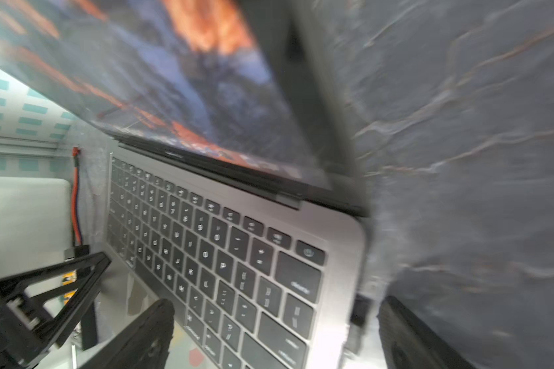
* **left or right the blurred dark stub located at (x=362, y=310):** Right
